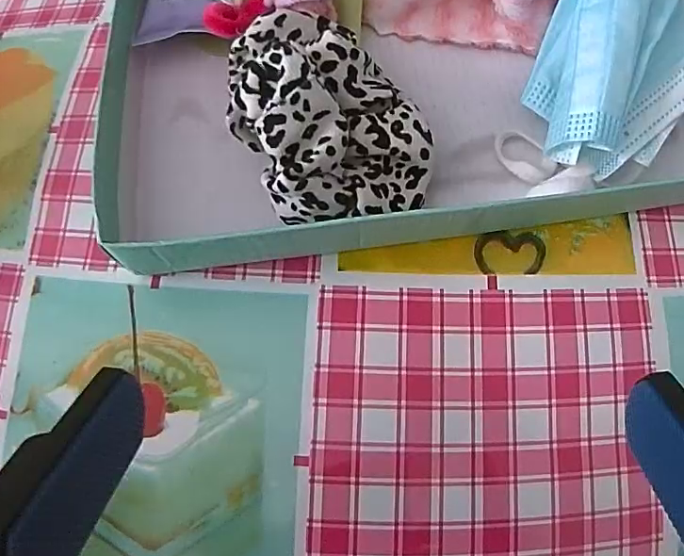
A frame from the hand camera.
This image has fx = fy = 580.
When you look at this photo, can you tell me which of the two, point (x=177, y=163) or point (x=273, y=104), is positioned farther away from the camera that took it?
Point (x=177, y=163)

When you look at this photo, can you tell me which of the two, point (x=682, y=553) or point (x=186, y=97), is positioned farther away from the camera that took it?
Point (x=186, y=97)

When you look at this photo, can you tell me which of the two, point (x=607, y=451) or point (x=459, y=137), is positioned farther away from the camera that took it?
Point (x=459, y=137)

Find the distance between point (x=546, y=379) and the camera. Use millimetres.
189 mm

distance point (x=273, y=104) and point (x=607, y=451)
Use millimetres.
161 mm

